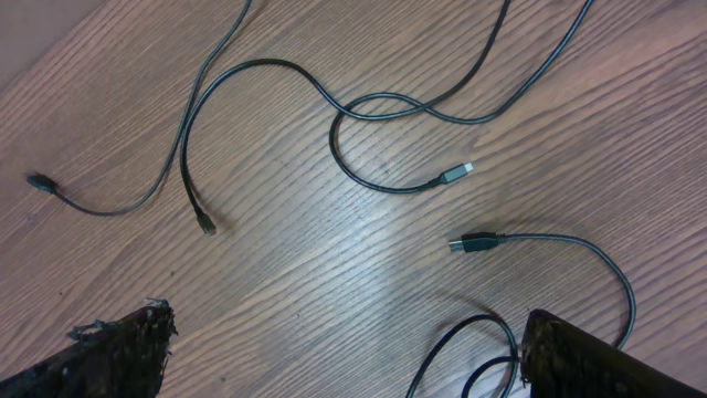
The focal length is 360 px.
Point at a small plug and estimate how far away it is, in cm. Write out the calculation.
Position in the image: (40, 181)
Endpoints: (28, 176), (55, 189)
Apparent span = √((55 − 28)² + (189 − 176)²) = 30 px
Actual span ≈ 3.5 cm
Distance = focal length × actual span ÷ apparent span = 360 × 3.5 ÷ 30 = 42.0 cm
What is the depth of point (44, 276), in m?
0.40
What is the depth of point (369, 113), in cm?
34.7
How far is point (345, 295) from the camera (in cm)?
34.2
